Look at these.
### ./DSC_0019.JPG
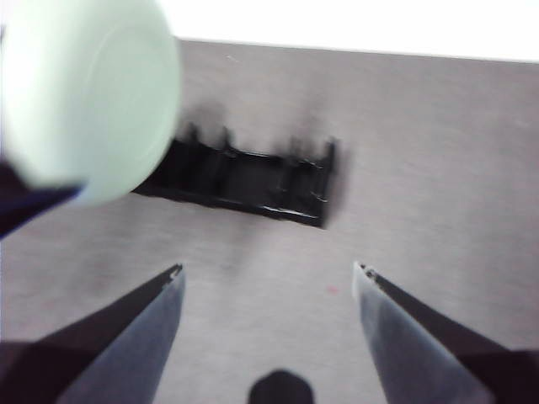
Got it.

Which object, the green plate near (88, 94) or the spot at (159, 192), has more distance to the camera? the spot at (159, 192)
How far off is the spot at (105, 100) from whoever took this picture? about 290 millimetres
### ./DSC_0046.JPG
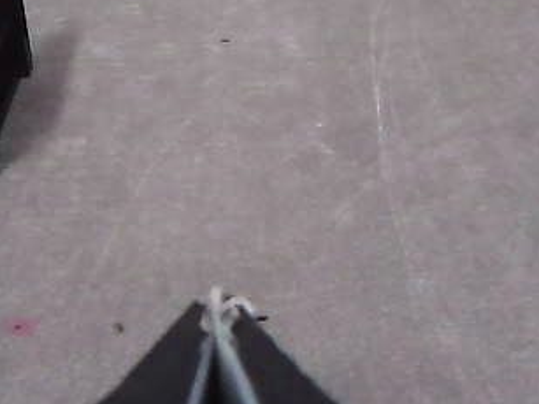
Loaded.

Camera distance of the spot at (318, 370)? about 278 millimetres
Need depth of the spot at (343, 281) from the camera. about 314 millimetres
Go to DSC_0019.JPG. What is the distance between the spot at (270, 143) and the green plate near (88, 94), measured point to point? about 430 millimetres
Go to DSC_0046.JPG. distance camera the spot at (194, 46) about 481 millimetres
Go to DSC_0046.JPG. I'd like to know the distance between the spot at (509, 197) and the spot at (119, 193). about 176 millimetres
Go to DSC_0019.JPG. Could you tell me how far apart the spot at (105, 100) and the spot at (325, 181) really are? about 323 millimetres
